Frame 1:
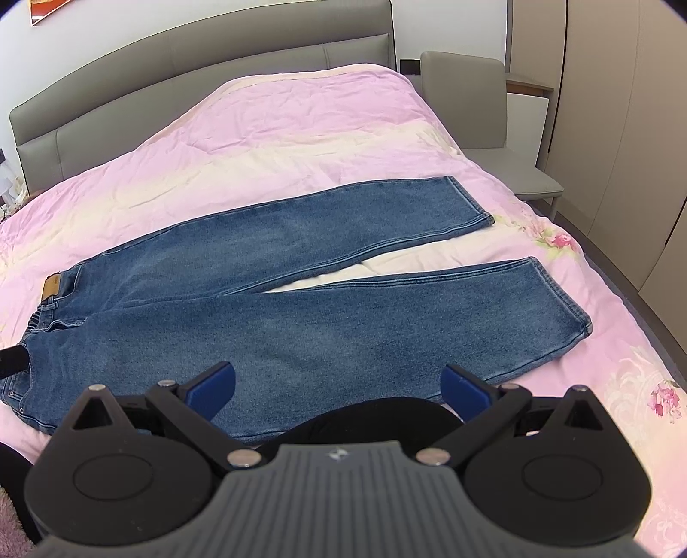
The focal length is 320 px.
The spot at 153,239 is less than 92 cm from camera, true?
yes
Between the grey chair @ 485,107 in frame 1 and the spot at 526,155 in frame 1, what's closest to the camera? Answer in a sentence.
The grey chair @ 485,107 in frame 1 is closest.
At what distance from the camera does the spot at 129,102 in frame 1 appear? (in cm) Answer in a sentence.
I'd estimate 100.1 cm.
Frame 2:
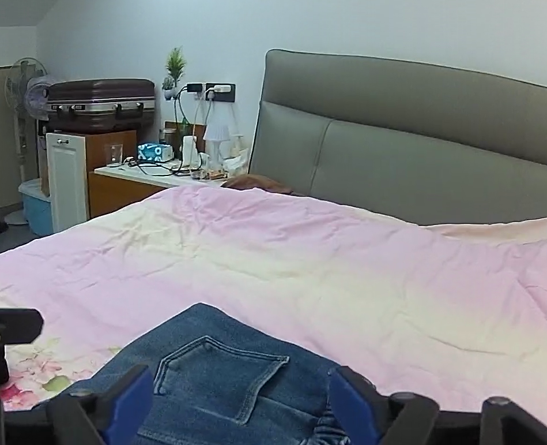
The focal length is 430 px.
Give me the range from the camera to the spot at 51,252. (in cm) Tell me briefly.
About 89.7 cm.
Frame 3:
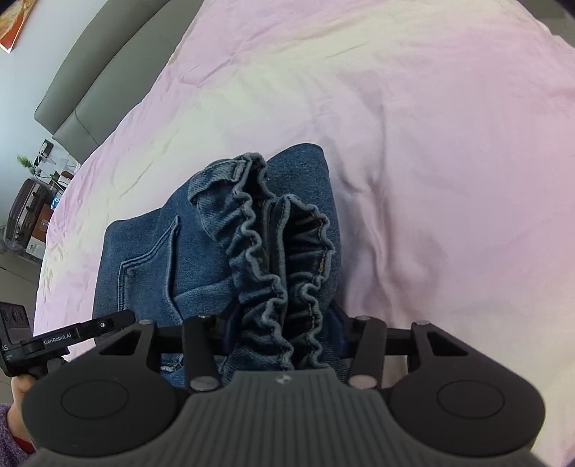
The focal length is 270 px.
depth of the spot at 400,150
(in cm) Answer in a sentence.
The depth is 20.4 cm.
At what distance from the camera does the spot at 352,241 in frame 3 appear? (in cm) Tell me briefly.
20.2 cm, roughly.
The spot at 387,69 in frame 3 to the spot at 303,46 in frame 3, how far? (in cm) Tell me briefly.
Straight line: 18.1 cm.
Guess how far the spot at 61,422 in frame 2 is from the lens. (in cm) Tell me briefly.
Depth: 7.2 cm.
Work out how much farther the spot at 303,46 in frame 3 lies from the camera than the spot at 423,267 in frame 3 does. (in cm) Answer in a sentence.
I'd say 18.3 cm.
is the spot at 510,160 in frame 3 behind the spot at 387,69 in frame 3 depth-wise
no
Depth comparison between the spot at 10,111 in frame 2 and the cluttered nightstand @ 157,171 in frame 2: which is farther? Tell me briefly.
Looks like the spot at 10,111 in frame 2.
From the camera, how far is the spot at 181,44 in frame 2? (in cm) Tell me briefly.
216.0 cm.
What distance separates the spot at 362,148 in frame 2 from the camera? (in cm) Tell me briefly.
145.5 cm.
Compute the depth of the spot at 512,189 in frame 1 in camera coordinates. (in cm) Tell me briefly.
Around 99.2 cm.
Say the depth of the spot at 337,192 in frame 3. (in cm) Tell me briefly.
Roughly 22.5 cm.
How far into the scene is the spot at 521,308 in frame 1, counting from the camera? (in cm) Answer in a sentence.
That's 38.3 cm.
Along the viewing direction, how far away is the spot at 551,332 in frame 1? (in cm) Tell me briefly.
34.8 cm from the camera.
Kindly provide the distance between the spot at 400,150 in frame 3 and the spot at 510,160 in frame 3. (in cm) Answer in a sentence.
The distance is about 9.7 cm.
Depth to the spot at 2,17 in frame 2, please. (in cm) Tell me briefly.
270.1 cm or so.
